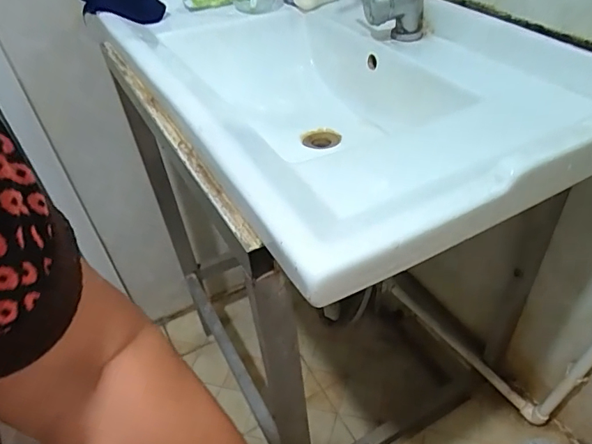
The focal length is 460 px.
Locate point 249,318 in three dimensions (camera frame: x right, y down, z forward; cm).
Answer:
(-13.8, 29.4, 139.3)

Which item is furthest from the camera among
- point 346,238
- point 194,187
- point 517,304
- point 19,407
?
point 517,304

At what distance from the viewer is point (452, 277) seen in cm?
90.4

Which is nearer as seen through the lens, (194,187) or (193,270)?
(194,187)

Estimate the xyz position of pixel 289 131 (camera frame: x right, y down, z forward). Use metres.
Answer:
(-0.008, -0.149, 0.767)

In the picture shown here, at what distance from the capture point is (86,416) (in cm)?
25.0

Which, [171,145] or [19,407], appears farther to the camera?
[171,145]

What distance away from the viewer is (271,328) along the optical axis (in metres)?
0.471

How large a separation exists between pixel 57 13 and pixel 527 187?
2.817ft

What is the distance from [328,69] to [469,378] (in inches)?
27.73

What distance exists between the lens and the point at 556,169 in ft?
1.257

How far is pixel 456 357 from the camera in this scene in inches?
41.73

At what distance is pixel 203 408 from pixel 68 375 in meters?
0.072

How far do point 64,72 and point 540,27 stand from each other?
842 mm

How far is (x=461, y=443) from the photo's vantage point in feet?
2.709

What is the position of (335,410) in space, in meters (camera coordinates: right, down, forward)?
(0.102, 0.475, 1.121)

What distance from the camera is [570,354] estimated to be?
721mm

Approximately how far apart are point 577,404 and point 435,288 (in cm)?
34.3

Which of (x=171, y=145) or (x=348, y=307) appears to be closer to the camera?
(x=171, y=145)

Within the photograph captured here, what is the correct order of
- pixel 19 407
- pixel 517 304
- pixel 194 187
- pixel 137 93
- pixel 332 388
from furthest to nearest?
pixel 332 388, pixel 517 304, pixel 137 93, pixel 194 187, pixel 19 407

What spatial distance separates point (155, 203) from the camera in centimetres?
105.8

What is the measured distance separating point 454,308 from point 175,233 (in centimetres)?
66.2

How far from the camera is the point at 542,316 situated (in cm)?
76.6
